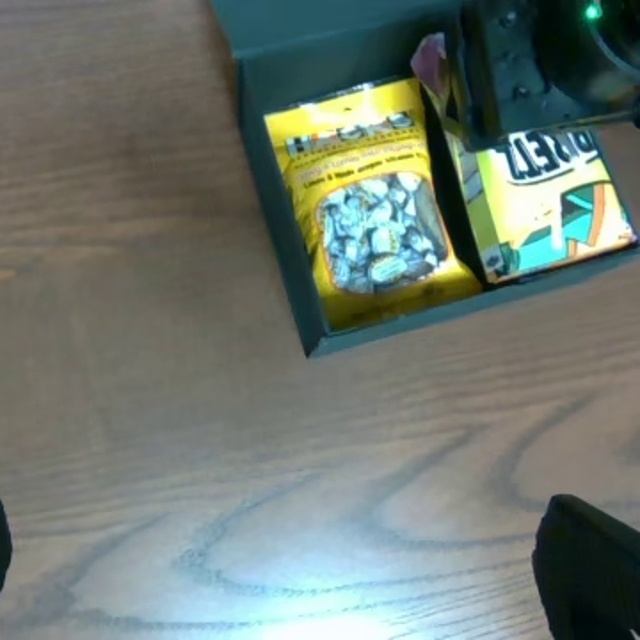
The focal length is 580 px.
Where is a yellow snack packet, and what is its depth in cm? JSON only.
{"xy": [347, 139], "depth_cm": 39.8}
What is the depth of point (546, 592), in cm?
9.2
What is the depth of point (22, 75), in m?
0.427
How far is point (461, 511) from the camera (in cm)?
37.8
